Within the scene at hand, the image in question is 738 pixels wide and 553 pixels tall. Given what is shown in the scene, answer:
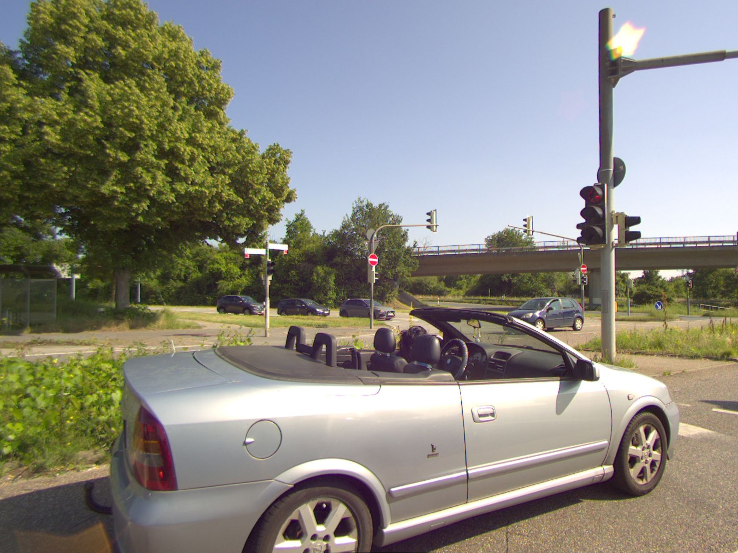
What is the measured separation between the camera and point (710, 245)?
48509 millimetres

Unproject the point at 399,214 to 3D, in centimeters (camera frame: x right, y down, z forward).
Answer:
(340, -661, 5081)

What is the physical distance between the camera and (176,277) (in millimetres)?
57967

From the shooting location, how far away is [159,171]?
703 inches

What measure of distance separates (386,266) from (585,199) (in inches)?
1568

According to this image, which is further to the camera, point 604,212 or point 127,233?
point 127,233

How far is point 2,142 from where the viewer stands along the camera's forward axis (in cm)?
1756

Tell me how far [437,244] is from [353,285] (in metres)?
12.7

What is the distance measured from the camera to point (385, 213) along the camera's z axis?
50499 mm

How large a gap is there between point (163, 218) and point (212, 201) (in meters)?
4.95

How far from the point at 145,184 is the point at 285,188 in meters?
7.03

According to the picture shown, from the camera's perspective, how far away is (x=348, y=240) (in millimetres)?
49885

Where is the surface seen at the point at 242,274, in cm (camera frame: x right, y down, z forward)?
(-1458, -21, 5293)

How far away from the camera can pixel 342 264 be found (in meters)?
48.6

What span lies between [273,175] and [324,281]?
2637cm

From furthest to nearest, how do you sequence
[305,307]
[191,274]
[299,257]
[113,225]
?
[191,274] > [299,257] > [305,307] > [113,225]

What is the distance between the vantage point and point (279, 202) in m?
21.5

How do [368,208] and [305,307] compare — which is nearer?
[305,307]

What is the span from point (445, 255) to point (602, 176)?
47616 millimetres

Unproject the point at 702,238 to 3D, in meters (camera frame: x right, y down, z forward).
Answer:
(37.73, -4.09, 50.03)

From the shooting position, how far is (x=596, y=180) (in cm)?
848

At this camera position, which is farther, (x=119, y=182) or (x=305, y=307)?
(x=305, y=307)

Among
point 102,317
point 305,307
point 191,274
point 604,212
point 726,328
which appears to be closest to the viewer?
point 604,212
